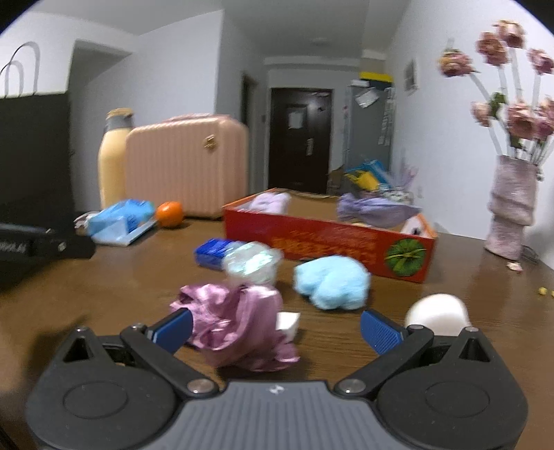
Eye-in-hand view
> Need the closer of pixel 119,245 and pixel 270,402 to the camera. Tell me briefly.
Pretty sure it's pixel 270,402.
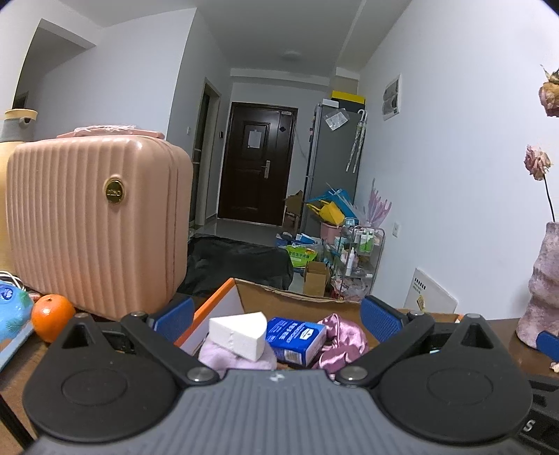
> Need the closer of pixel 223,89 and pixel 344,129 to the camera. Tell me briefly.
Pretty sure it's pixel 344,129.
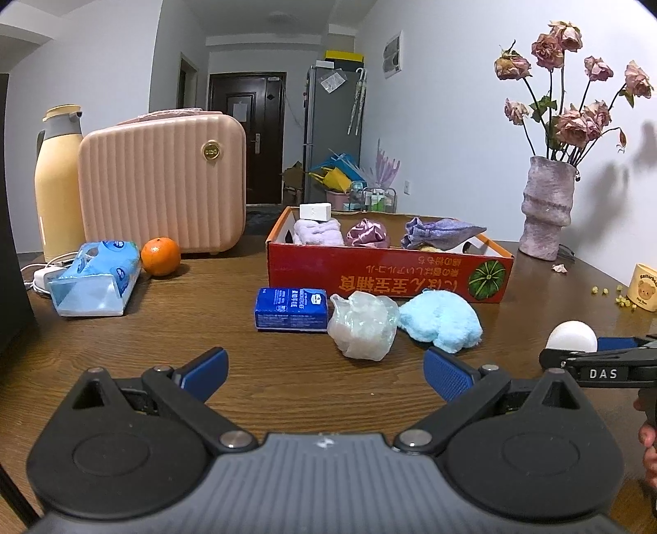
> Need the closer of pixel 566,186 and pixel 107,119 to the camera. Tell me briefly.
Pretty sure it's pixel 566,186.
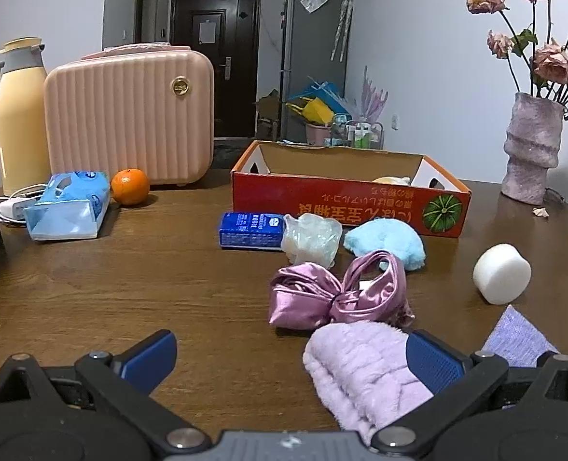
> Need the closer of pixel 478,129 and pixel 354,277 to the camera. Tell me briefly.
Pretty sure it's pixel 354,277.
